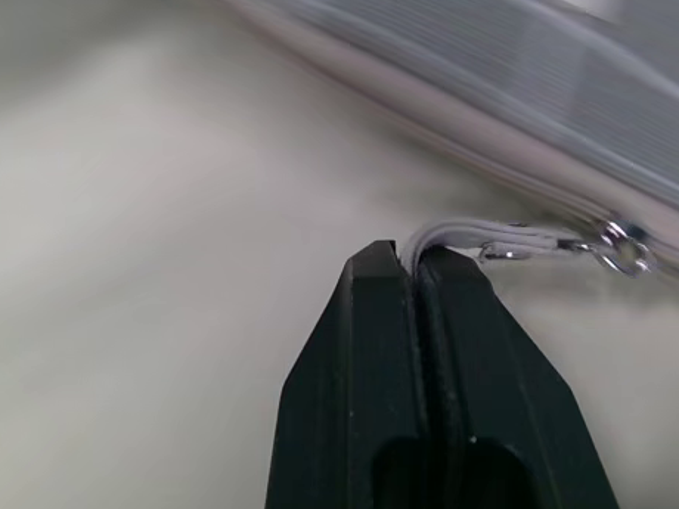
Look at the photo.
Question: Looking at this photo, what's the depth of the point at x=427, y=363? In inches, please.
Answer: 2.7 in.

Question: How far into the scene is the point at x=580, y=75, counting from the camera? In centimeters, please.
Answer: 9.5 cm.

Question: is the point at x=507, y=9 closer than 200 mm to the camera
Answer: Yes.

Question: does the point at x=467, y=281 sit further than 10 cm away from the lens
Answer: No.

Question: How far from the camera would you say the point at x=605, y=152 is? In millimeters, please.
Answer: 90 mm.

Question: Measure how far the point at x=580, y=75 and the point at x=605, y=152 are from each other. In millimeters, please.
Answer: 14 mm.

